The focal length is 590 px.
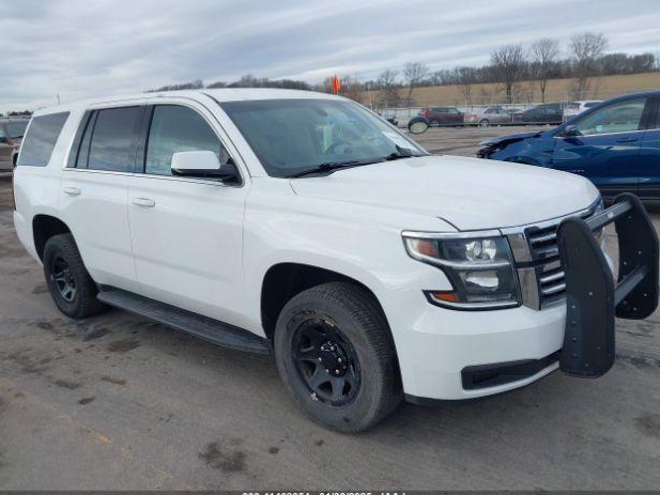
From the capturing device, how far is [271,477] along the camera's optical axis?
118 inches

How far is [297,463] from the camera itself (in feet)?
10.2

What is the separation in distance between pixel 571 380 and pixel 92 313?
4.06m

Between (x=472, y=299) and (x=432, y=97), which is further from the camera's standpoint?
(x=432, y=97)

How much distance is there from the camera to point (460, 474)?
296 centimetres

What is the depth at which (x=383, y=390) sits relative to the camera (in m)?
3.02

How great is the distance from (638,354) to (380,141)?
7.74ft

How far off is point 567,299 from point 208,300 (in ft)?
7.19

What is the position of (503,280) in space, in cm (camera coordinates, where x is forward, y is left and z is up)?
(276, -81, -15)

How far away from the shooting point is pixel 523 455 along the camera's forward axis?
10.1ft

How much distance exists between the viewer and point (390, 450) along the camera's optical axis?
3190 mm

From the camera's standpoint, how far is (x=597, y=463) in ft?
9.71

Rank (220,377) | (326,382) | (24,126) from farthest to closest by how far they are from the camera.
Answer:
(24,126) > (220,377) > (326,382)

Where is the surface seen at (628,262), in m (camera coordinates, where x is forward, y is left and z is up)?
(3.58, -1.80, -0.09)

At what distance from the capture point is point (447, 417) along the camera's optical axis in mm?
3497

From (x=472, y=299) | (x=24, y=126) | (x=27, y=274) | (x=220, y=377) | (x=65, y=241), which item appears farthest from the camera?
(x=24, y=126)

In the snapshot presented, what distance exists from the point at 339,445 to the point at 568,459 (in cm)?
118

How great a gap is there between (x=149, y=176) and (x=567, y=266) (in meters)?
2.86

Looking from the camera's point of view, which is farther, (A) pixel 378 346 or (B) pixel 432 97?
(B) pixel 432 97

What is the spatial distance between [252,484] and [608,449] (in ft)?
6.01

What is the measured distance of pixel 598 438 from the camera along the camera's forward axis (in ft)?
10.4

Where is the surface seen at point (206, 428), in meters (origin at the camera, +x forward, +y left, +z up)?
(3.49, 0.72, -1.06)

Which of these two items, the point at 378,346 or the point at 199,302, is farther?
the point at 199,302
